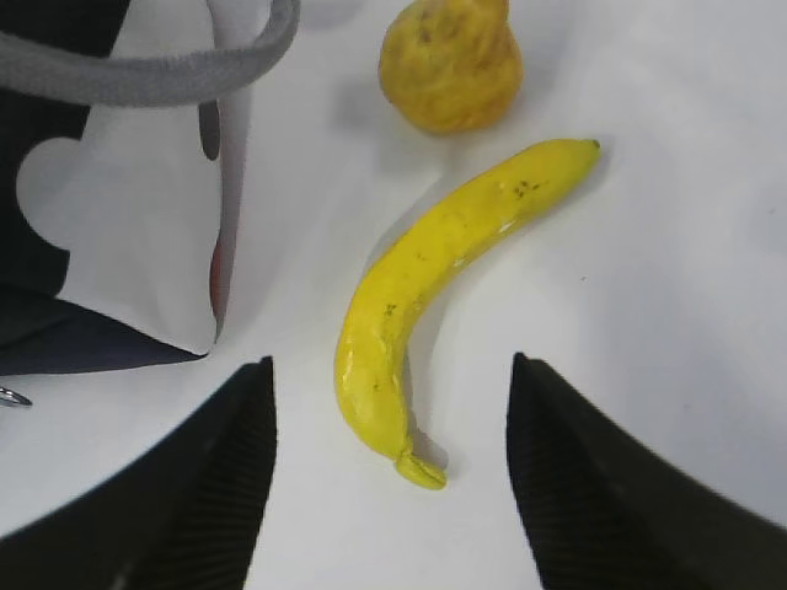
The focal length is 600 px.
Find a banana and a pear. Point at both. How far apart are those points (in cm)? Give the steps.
Banana: at (431, 277), depth ~ 28.4 cm
Pear: at (449, 63), depth ~ 28.6 cm
Gap across the image ~ 10.1 cm
Depth gap = 28.6 - 28.4 = 0.2 cm
Total distance = sqrt(gap across the image**2 + depth gap**2) = sqrt(10.1**2 + 0.2**2) = 10.1 cm
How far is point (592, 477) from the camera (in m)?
0.08
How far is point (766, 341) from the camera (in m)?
0.30
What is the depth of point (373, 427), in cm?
27.5
